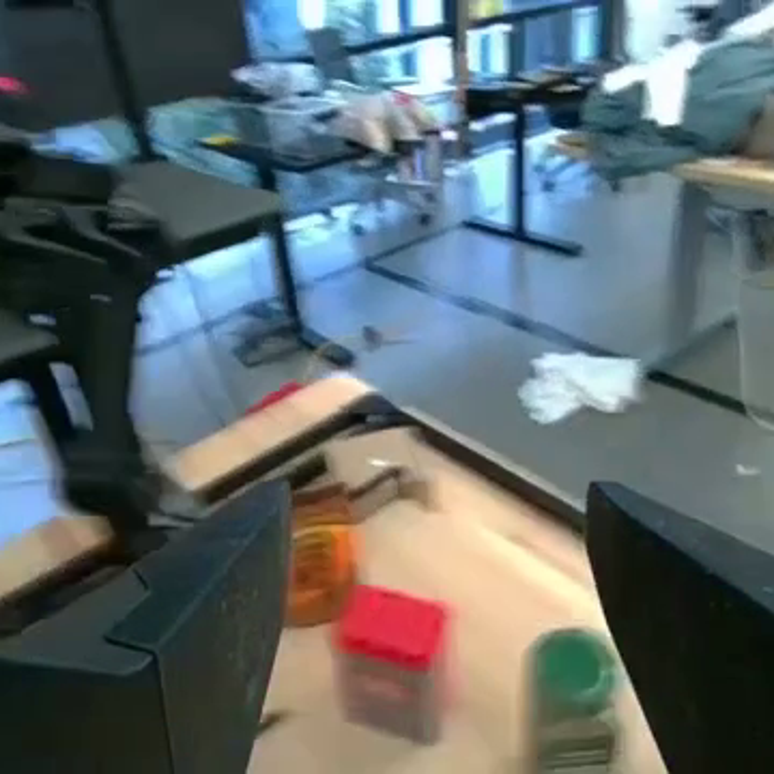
Q: How far away from the fingertips is the red container @ (x=388, y=646)? Use a full sentence.
A: The distance separating the red container @ (x=388, y=646) from the fingertips is 31.4 centimetres.
